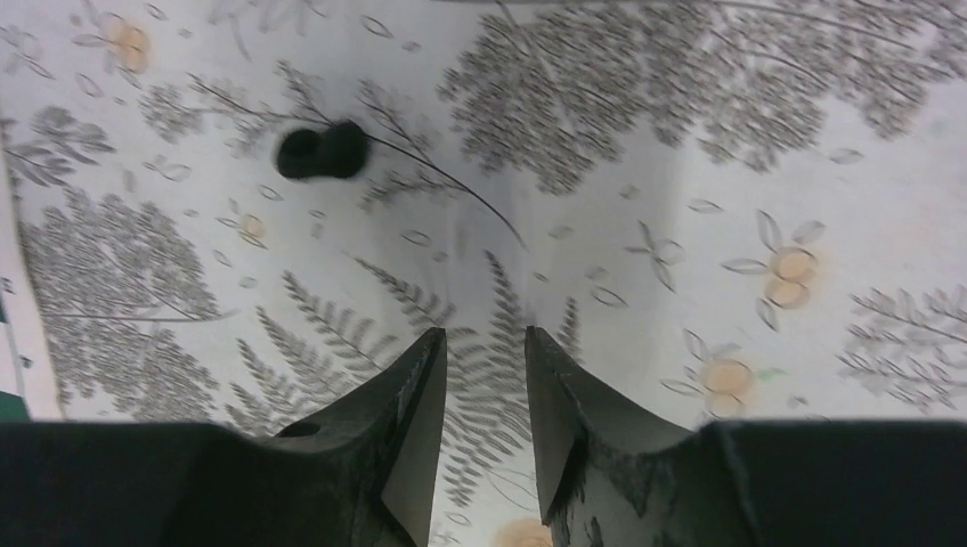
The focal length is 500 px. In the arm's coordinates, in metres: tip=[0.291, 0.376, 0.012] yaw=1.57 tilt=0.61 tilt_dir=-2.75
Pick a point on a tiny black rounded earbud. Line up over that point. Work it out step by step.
Tiny black rounded earbud: pixel (331, 153)
Spot straight below the gripper: (491, 330)
Error right in the image ≈ -0.048 m
Error up in the image ≈ 0.054 m
Image right, in the arm's axes = (cos(yaw), sin(yaw)) = (cos(1.57), sin(1.57)) = (0.001, 1.000)
Image up, in the arm's axes = (-sin(yaw), cos(yaw)) = (-1.000, 0.001)
Move = error right * image right + error up * image up = -0.048 * (0.001, 1.000) + 0.054 * (-1.000, 0.001) = (-0.054, -0.048) m
Target = tip + move = (0.291, 0.376) + (-0.054, -0.048) = (0.237, 0.328) m
Distance to move = sqrt((-0.054)^2 + (-0.048)^2) = 0.072 m
Lined up before moving (within 0.02 m)? 0.072 >= 0.02, so no
